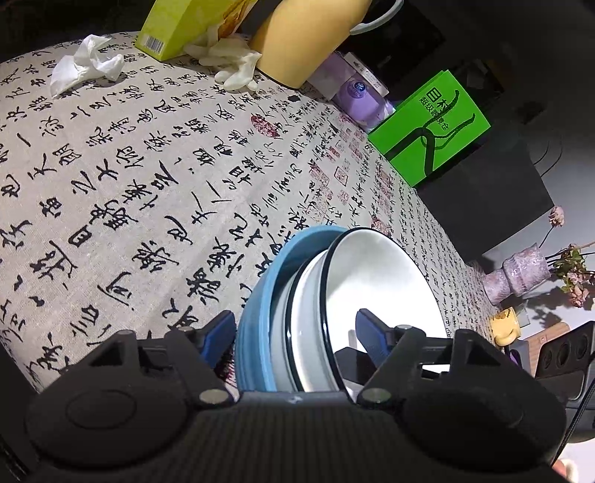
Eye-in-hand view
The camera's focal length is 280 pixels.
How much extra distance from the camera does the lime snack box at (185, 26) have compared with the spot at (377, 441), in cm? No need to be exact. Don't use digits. Nineteen centimetres
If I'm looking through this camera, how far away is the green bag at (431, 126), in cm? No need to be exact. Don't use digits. Fifty-six centimetres
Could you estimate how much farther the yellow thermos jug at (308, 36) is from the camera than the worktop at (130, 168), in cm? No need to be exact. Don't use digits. Twenty centimetres
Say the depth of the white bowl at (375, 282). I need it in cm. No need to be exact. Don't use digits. Nineteen centimetres
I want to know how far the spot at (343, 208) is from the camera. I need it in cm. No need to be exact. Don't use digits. Thirty-five centimetres
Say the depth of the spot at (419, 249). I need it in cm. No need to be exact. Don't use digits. Forty-seven centimetres
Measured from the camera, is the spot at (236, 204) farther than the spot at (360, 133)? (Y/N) N
